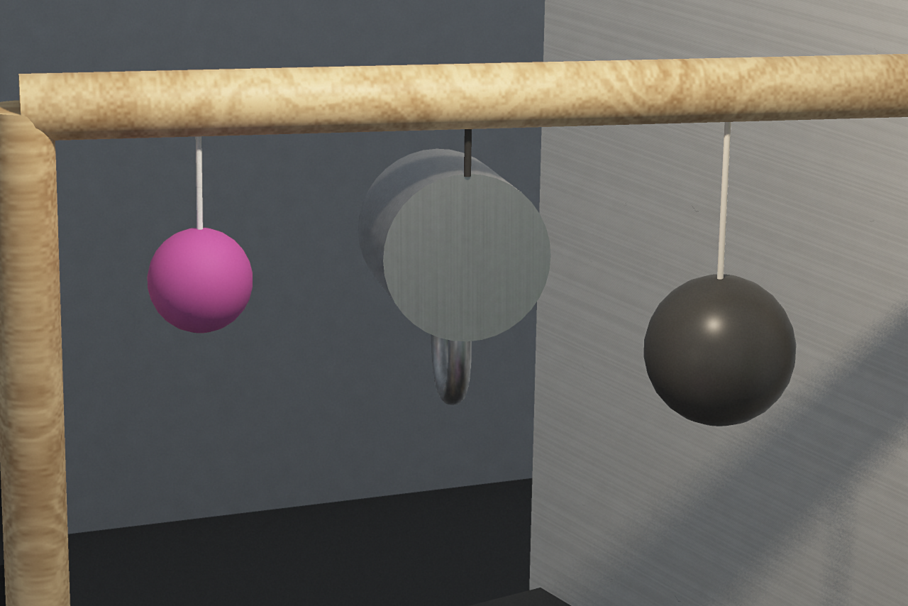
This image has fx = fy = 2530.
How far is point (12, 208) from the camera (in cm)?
99.5
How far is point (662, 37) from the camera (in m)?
1.411
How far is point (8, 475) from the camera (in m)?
1.031
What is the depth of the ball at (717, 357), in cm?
107.2
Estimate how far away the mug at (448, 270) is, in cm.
104.8
